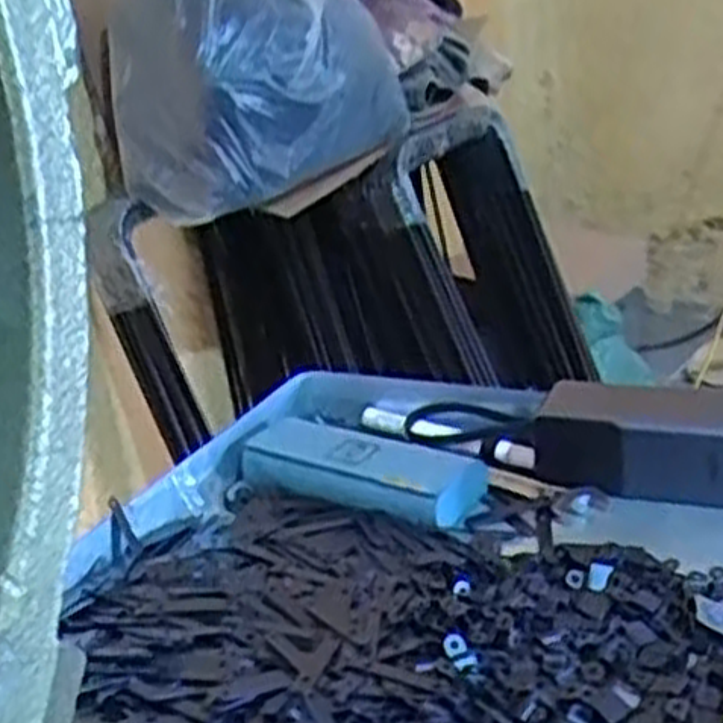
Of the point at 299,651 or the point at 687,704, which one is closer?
the point at 687,704

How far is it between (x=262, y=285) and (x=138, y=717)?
1.276m

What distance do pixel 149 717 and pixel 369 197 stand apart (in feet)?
3.862

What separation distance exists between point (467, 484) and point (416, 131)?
3.355 ft

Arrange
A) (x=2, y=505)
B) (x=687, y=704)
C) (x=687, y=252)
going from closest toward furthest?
(x=2, y=505), (x=687, y=704), (x=687, y=252)

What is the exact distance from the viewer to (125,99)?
4.730 feet

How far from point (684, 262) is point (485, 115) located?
1.118 metres

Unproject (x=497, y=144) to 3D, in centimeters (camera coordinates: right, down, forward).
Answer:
(20.9, -33.1, 172.4)

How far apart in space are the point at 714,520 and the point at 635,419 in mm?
73

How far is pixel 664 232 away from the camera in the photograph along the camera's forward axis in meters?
2.724

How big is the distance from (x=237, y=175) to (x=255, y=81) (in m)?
0.115

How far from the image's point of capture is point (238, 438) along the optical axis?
75.1 cm

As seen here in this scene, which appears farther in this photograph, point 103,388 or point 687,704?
point 103,388

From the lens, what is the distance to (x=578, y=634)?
0.533 m

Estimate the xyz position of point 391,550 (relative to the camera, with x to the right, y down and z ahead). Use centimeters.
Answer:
(1.7, 10.7, 61.8)

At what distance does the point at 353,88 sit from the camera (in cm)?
142.9

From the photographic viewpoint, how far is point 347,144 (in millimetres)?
1505

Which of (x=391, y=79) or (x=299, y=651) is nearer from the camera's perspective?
(x=299, y=651)

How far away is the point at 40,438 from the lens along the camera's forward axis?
0.199 m

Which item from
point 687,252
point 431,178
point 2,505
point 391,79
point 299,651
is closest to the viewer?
point 2,505

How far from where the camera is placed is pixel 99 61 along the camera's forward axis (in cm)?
148.6

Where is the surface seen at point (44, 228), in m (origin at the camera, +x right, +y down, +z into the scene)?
(-0.056, -0.024, 0.197)

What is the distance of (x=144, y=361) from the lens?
61.60 inches
